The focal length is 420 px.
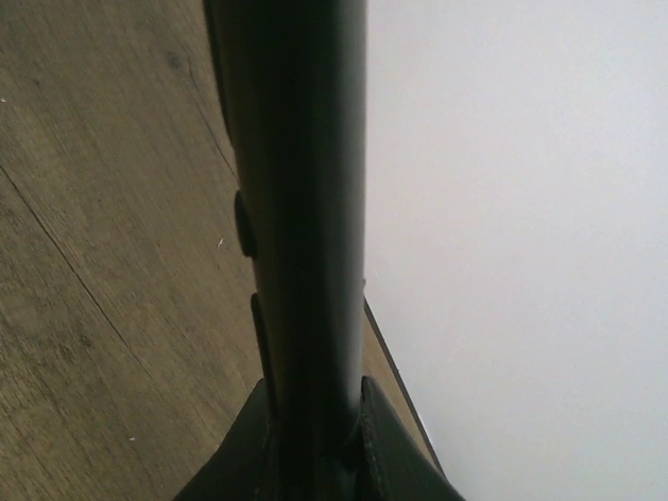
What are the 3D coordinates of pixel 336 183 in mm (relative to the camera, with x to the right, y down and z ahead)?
(0, -8, 49)

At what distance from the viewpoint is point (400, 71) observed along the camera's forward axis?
0.349 metres

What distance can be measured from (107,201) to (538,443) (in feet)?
1.549

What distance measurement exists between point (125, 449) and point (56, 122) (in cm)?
15.9

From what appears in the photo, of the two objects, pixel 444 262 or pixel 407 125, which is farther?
pixel 444 262

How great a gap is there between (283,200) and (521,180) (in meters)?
0.342

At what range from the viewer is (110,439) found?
183 millimetres

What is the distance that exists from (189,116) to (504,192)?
0.259 metres

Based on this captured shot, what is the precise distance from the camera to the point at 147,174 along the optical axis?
23.5 centimetres

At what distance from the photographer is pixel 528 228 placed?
35.9 cm

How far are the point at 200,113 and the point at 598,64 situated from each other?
284 millimetres

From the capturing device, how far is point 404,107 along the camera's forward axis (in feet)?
1.180

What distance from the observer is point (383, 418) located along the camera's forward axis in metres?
0.071

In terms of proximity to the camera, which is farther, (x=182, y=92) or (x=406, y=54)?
(x=406, y=54)

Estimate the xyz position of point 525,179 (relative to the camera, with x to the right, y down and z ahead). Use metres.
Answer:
(0.159, -0.059, 0.344)

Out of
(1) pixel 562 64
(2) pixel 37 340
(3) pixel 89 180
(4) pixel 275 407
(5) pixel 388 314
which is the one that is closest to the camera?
(4) pixel 275 407

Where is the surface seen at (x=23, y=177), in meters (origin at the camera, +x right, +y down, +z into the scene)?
(-0.137, -0.032, 0.180)

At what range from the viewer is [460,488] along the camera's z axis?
20.34 inches

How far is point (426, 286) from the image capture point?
0.422 metres

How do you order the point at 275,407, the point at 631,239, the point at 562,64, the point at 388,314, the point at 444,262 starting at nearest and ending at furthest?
1. the point at 275,407
2. the point at 562,64
3. the point at 631,239
4. the point at 444,262
5. the point at 388,314

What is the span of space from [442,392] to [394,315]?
0.351ft

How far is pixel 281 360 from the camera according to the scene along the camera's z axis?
0.063m

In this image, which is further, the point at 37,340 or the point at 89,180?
the point at 89,180
